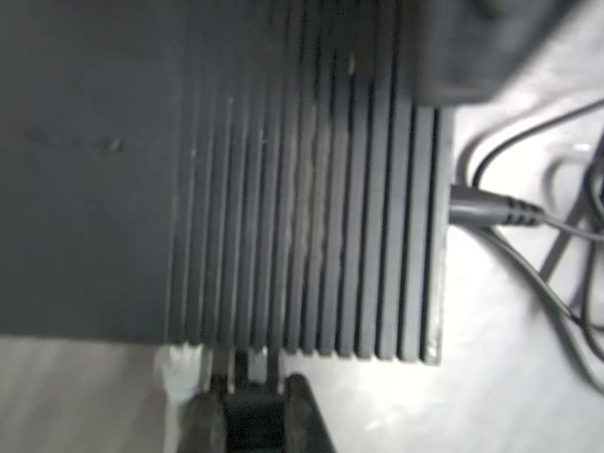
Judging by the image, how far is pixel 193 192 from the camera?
0.074 metres

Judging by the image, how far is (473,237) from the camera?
0.364 ft

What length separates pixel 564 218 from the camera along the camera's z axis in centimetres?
11.4

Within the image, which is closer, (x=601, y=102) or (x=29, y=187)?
(x=29, y=187)

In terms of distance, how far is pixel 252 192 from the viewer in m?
0.074

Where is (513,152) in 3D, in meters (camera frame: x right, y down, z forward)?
(0.053, -0.018, 0.109)

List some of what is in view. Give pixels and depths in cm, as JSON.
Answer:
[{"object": "plug", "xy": [253, 441], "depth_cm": 8.7}, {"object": "switch", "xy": [47, 139], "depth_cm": 7.0}]

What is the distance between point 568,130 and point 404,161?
0.199 ft

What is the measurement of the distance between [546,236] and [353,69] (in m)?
0.072

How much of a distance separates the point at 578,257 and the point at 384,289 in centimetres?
6.7

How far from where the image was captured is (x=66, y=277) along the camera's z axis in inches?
2.84

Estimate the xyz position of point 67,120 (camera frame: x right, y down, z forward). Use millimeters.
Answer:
(-45, -19, 70)

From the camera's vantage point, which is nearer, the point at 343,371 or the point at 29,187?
the point at 29,187

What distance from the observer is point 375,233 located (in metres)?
0.078

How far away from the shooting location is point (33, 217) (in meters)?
0.071

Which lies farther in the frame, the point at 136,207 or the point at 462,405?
the point at 462,405

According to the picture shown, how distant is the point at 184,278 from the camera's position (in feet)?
0.245

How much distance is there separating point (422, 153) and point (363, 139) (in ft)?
0.037
